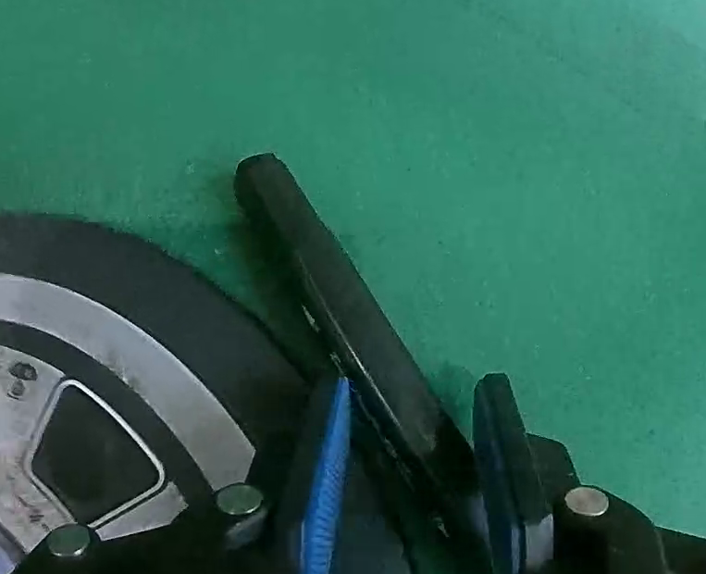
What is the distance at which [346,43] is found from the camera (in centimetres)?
17.9

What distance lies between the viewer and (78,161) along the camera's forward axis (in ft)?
0.501

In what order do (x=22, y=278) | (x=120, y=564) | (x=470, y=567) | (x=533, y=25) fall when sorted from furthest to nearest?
(x=533, y=25), (x=22, y=278), (x=470, y=567), (x=120, y=564)

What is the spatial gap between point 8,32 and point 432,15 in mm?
164

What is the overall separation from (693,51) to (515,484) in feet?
0.694

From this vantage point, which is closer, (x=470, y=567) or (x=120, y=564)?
(x=120, y=564)

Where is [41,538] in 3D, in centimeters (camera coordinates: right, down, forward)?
(-7.3, 5.8, 10.9)

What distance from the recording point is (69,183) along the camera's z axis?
149mm

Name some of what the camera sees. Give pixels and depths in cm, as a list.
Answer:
- long black bar [345, 330]: 12.4 cm

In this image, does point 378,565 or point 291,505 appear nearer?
point 291,505

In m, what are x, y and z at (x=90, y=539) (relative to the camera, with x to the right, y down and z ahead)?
(-0.040, 0.038, 0.073)

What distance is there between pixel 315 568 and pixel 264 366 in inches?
2.36

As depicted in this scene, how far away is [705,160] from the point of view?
17.1cm

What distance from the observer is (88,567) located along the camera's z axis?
0.068m

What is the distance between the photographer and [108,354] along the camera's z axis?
129 mm

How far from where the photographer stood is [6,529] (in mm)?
108

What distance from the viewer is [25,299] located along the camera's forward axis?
133 millimetres

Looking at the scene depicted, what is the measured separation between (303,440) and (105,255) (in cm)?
7.9
